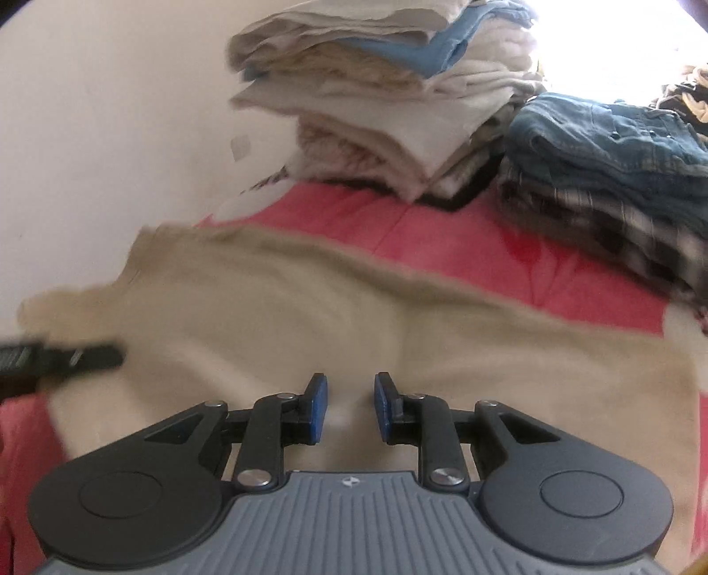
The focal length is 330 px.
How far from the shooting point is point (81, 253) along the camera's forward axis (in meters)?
0.737

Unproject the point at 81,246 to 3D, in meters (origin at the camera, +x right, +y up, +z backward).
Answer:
(-0.811, 0.170, -0.730)

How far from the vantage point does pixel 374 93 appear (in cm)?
21.7

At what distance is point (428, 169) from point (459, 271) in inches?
3.44

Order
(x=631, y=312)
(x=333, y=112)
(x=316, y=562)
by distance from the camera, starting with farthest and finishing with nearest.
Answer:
(x=333, y=112) > (x=631, y=312) > (x=316, y=562)

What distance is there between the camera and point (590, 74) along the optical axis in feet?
4.353

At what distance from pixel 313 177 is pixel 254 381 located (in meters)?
0.252

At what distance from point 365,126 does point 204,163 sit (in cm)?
98.4

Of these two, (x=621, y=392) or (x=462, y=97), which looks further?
(x=462, y=97)

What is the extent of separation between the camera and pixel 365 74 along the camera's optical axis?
0.202 m

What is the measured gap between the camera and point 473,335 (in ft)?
0.495

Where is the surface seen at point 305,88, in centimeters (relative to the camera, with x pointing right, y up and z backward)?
(-3.9, 17.9, -23.1)

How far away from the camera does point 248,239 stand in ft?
0.695

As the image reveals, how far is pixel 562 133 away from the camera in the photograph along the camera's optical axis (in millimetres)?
193

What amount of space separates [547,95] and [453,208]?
181 millimetres

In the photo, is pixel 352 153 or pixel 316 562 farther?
pixel 352 153

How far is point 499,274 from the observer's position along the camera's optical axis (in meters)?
0.219

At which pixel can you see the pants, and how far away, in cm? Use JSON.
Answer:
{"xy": [309, 319], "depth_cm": 16.8}
